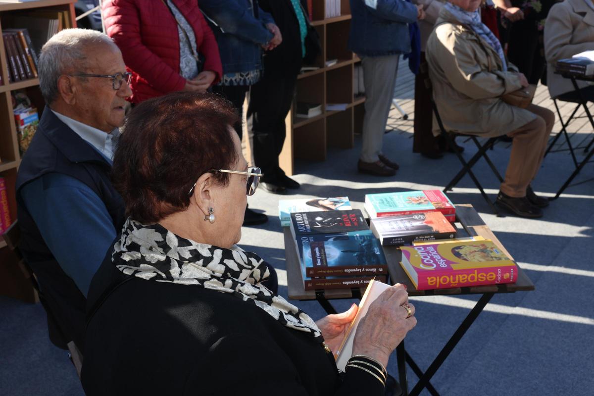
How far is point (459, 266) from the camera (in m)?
2.029
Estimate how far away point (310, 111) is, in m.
5.445
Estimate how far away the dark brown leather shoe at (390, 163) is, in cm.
538.3
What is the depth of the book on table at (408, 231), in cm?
238.1
